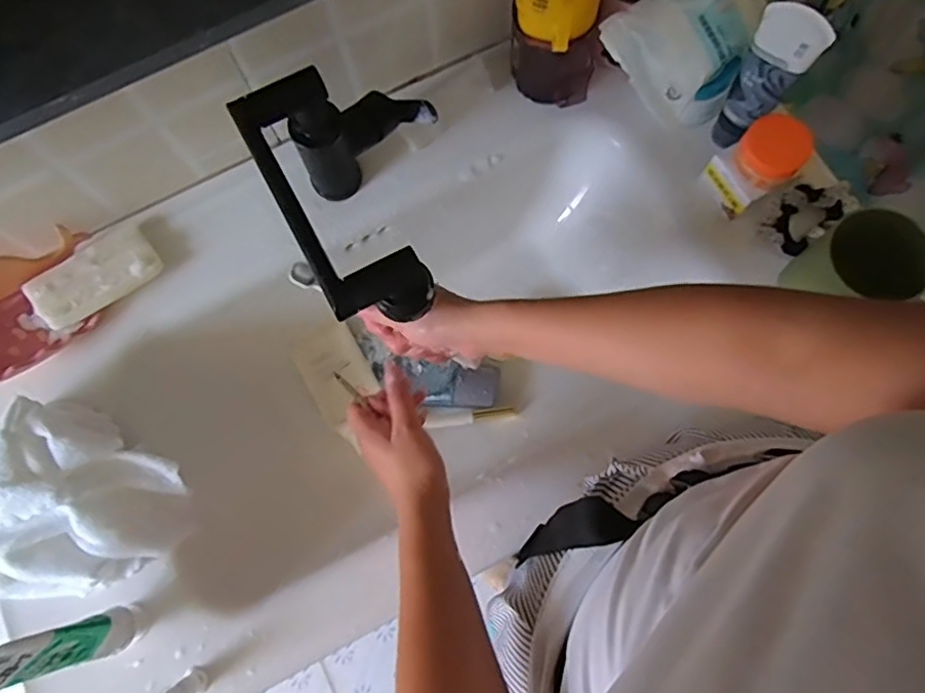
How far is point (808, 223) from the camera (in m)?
0.597
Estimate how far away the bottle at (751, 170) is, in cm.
59.5
